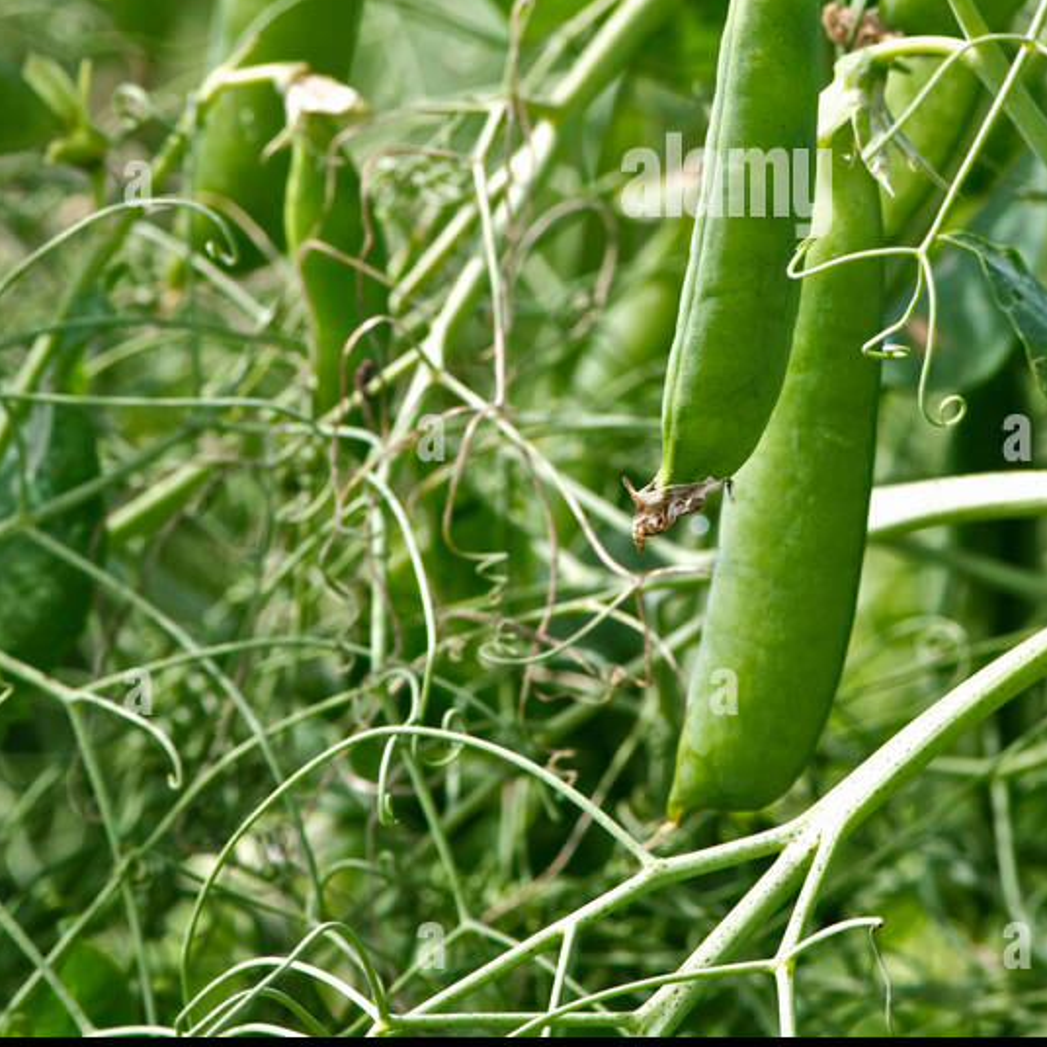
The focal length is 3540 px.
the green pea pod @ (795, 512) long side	3.2 in
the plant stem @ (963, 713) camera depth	14.3 in
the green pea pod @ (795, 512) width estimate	0.6 in
